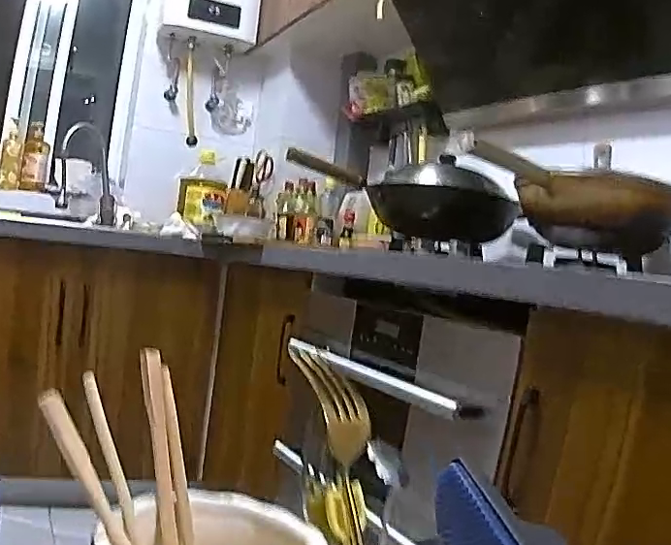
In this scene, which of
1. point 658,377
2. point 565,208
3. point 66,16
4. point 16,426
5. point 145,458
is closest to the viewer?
point 658,377

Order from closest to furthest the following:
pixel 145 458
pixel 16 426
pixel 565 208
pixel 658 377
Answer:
pixel 658 377
pixel 565 208
pixel 16 426
pixel 145 458

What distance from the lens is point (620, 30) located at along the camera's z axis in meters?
1.067

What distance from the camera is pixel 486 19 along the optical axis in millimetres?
1336

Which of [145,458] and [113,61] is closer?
[145,458]

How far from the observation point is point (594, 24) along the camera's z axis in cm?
111.2

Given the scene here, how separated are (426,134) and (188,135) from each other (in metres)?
0.884

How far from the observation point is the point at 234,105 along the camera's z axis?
2.175 meters

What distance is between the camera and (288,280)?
4.248 ft

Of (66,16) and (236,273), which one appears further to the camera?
(66,16)

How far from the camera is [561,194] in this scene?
0.904 meters

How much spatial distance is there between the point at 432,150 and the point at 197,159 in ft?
2.860

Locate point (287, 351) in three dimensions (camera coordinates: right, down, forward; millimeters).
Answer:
(-101, 168, 1267)

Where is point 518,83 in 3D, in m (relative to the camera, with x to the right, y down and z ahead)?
(0.464, -0.460, 1.381)

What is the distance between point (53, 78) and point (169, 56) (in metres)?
0.447

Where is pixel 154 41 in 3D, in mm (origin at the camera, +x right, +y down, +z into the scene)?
(-634, -868, 2027)

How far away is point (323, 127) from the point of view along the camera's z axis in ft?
6.921

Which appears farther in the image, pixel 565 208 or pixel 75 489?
pixel 75 489

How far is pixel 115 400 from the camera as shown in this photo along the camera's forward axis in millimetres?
1505

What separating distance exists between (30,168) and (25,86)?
34.1 cm

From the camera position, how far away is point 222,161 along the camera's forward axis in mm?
2135

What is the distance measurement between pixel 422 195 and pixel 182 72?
1.258 metres

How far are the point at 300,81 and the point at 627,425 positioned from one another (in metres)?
1.763
